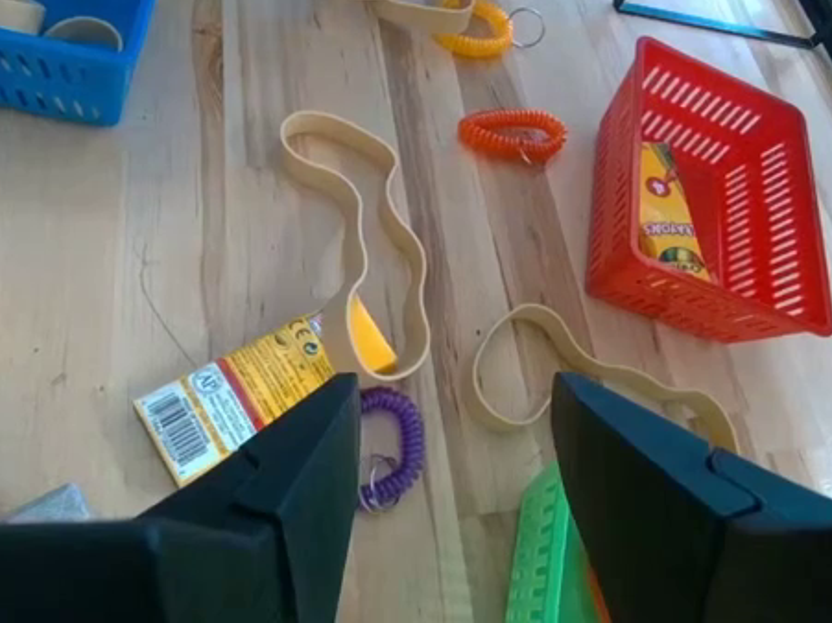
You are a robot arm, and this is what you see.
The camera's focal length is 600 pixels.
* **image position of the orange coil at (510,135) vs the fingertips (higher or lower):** higher
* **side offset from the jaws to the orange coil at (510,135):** right: 4.5 cm
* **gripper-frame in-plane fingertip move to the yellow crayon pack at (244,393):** left: 7.4 cm / down: 6.0 cm
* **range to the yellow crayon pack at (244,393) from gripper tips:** 13.8 cm
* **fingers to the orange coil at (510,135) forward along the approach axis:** 25.7 cm
